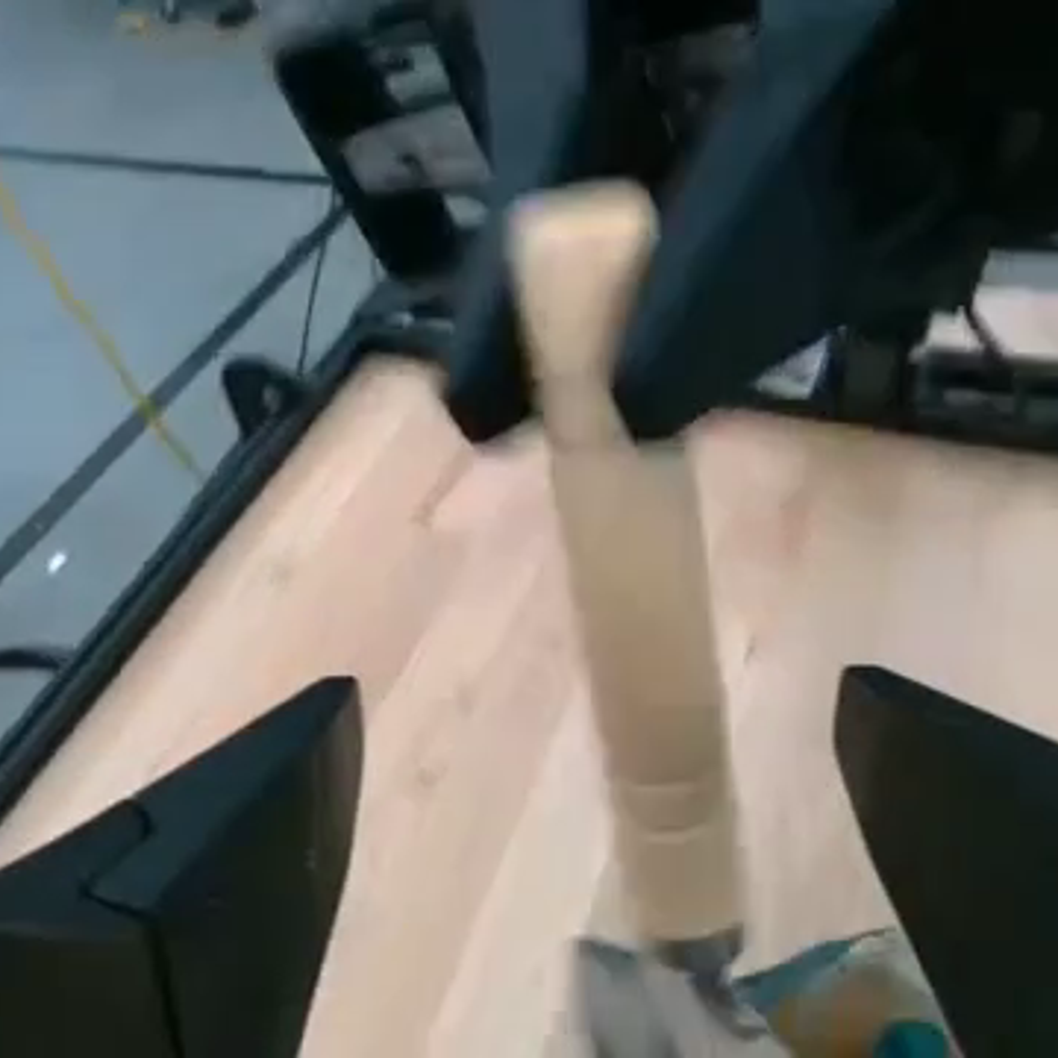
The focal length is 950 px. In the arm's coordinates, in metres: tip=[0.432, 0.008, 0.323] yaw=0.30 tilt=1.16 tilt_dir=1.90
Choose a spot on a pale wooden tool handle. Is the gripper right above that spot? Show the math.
Pale wooden tool handle: at (586, 224)
Going straight down, the gripper lands at: (592, 715)
Offset right in the image ≈ 0.002 m
Offset up in the image ≈ 0.029 m
Image right, in the arm's axes = (cos(yaw), sin(yaw)) = (cos(0.30), sin(0.30)) = (0.955, 0.296)
Image up, in the arm's axes = (-sin(yaw), cos(yaw)) = (-0.296, 0.955)
Move = offset right * image right + offset up * image up = 0.002 * (0.955, 0.296) + 0.029 * (-0.296, 0.955) = (-0.007, 0.028) m
Goal = tip + move = (0.432, 0.008) + (-0.007, 0.028) = (0.425, 0.036) m
Length of the move = sqrt((-0.007)^2 + 0.028^2) = 0.029 m
Lined up (within 0.02 m)? 0.029 >= 0.02, so no
